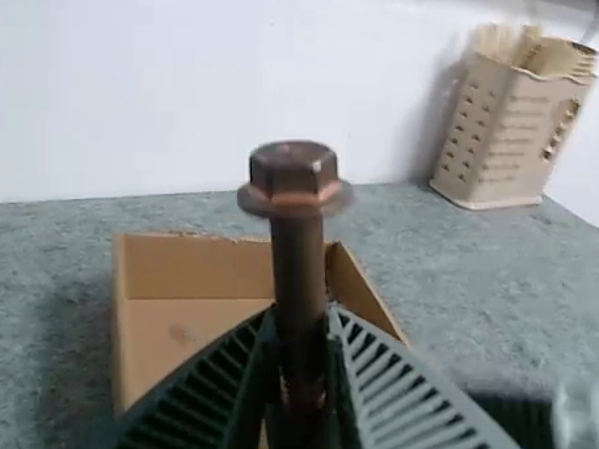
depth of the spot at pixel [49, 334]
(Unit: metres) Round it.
Approximately 0.35 m
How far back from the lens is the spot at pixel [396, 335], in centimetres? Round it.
Approximately 33 cm
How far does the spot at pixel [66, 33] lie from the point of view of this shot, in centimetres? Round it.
Approximately 43 cm
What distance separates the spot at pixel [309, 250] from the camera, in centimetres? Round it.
Approximately 11 cm
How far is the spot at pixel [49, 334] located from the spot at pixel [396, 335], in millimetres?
Approximately 200 mm
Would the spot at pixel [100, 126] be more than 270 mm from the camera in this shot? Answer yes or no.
Yes
